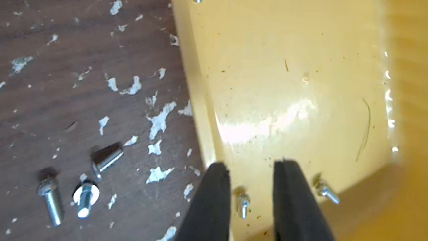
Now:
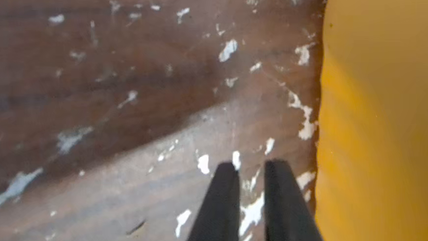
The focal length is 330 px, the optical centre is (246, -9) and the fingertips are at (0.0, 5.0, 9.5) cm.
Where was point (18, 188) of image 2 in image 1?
out of view
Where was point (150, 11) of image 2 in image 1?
out of view
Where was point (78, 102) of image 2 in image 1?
[21, 41]
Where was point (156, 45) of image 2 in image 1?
[66, 6]
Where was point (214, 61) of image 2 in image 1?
[107, 15]
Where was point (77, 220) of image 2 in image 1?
[31, 117]
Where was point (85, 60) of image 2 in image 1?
[23, 16]
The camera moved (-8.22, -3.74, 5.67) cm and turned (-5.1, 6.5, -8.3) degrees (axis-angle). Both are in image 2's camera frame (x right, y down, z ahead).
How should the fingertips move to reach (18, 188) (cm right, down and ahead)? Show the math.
In image 1: out of view, so can't triangulate
Estimated depth ≈ 9.0 cm
Right of the camera ≈ -6.2 cm
Down from the camera ≈ 5.0 cm
From the fingertips = (right, down, depth) − fingertips = (-6.2, 5.0, 9.0) − (0.0, 5.0, 9.5) = (-6.2, 0.0, -0.5) cm
Is that point where the fingertips would close? no
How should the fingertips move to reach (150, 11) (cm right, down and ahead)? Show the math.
In image 1: out of view, so can't triangulate
Estimated depth ≈ 9.6 cm
Right of the camera = (x − centre x) × depth / focal length = (150 − 246) × 9.6 / 330 = -2.8 cm
Down from the camera = (y − centre y) × depth / focal length = (11 − (-9)) × 9.6 / 330 = 0.6 cm
From the fingertips = (right, down, depth) − fingertips = (-2.8, 0.6, 9.6) − (0.0, 5.0, 9.5) = (-2.8, -4.4, 0.1) cm
Is that point where the fingertips would close? no
